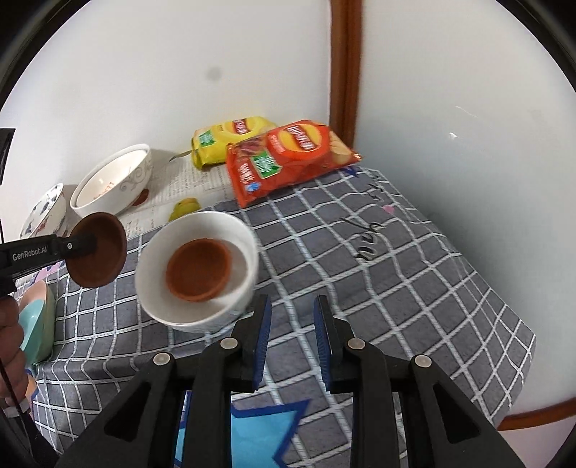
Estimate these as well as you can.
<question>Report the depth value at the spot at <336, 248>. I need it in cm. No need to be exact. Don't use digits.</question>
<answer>twenty-four centimetres</answer>
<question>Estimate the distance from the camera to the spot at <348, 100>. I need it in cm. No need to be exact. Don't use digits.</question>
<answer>forty-five centimetres</answer>
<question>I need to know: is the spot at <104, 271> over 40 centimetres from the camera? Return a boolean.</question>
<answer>false</answer>
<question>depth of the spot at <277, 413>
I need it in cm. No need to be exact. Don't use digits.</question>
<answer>fifteen centimetres</answer>
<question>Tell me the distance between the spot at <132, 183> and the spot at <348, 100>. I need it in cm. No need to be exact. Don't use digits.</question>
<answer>fifty centimetres</answer>
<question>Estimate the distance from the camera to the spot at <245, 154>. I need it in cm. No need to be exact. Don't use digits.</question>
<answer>twenty-nine centimetres</answer>
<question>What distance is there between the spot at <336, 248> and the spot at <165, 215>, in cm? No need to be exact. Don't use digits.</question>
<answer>twenty-five centimetres</answer>
